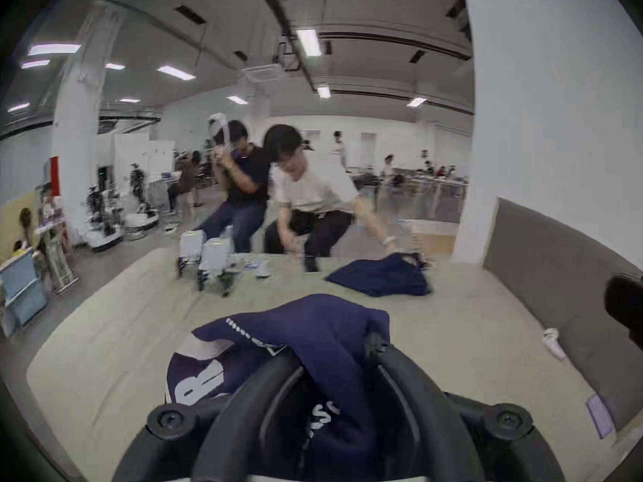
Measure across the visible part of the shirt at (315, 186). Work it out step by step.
Real size ~ 34.8 cm
Endpoints: (315, 213), (317, 152)
Apparent size = sqrt((317 - 315)**2 + (213 - 152)**2) = 61 px
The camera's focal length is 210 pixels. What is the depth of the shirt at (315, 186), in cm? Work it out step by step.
Depth = focal length * real size / apparent size = 210 * 34.8 / 61 = 119.8 cm
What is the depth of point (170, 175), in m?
3.494
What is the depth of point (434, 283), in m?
0.833
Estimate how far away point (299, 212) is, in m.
1.250
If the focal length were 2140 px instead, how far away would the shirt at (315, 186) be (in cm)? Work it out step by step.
Depth = focal length * real size / apparent size = 2140 * 34.8 / 61 = 1220.9 cm
